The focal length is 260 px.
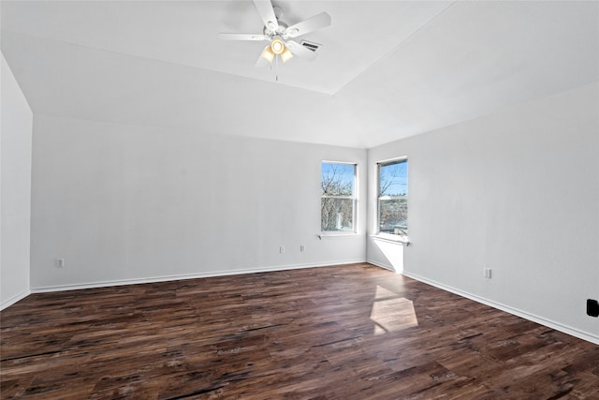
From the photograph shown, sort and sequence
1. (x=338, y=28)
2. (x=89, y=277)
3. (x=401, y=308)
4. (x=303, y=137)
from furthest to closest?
(x=303, y=137), (x=89, y=277), (x=401, y=308), (x=338, y=28)

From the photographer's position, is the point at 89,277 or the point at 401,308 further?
the point at 89,277

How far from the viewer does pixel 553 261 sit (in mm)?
2715

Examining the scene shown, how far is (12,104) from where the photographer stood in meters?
3.08

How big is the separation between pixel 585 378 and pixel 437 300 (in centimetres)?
154

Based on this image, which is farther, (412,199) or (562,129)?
(412,199)

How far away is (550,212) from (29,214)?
6.32 m

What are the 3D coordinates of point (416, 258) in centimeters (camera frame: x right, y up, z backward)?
(198, -98, -434)

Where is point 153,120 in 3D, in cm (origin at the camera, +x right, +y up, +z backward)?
(-224, 123, -397)

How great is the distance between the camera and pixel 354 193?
5594 millimetres

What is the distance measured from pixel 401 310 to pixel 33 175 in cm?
511

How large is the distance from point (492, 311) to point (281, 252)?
3.22 m

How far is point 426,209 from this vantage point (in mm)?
4195

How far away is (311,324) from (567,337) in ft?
8.09

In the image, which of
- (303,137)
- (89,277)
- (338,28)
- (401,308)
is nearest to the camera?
(338,28)

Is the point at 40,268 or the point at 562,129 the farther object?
the point at 40,268

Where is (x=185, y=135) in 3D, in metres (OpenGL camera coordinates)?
(-1.88, 1.07, -4.27)

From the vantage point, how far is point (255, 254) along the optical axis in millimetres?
4699

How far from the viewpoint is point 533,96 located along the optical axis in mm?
2854

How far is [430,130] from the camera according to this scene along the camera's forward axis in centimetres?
412

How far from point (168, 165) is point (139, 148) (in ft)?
1.51

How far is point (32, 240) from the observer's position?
3.47 metres

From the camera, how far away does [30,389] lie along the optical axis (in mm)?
1714
